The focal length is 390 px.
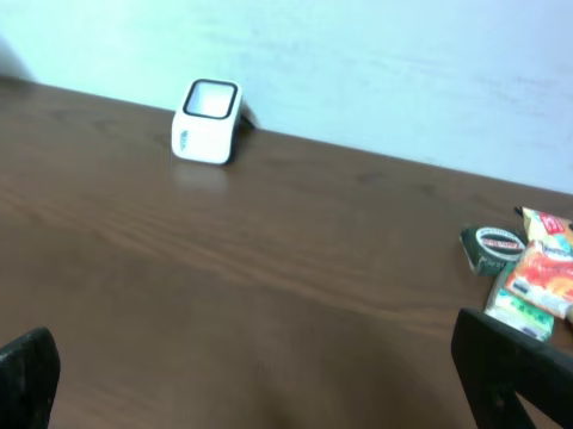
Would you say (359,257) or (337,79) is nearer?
(359,257)

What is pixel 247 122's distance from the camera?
0.660 metres

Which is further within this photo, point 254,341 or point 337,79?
point 337,79

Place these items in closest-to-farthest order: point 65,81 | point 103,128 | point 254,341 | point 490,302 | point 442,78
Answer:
1. point 254,341
2. point 490,302
3. point 442,78
4. point 103,128
5. point 65,81

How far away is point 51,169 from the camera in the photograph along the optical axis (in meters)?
0.500

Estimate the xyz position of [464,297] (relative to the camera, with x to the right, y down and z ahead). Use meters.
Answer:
(0.187, 0.088, 0.432)

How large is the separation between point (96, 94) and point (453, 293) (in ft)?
2.197

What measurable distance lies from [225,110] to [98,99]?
0.305m

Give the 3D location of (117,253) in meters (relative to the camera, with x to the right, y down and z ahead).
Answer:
(-0.183, 0.042, 0.402)

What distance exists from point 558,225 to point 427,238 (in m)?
0.133

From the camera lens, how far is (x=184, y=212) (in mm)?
470

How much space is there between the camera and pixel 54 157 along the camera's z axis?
0.521 m

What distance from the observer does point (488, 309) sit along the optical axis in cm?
40.6

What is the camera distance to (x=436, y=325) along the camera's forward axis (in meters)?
0.395

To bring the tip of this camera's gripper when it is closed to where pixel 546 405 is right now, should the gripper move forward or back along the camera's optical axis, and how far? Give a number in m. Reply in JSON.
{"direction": "back", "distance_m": 0.023}

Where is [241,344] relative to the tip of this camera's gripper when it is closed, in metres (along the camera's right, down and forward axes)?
(-0.030, 0.082, 0.248)

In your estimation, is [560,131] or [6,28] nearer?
[560,131]

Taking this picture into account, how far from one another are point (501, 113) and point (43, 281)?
622mm

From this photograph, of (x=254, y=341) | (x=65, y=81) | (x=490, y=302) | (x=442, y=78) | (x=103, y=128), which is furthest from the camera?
(x=65, y=81)

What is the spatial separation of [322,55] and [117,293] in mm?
433

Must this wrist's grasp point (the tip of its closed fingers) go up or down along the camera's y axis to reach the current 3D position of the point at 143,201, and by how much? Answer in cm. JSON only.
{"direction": "up", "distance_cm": 5.0}

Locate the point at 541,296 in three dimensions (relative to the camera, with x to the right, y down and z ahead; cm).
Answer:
(23.4, 7.6, 38.4)

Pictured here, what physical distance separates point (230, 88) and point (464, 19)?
1.046 feet

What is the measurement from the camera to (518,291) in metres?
0.395

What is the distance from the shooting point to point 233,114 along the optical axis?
536mm

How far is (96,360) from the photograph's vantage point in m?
0.307

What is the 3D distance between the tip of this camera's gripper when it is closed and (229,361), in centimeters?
25.4
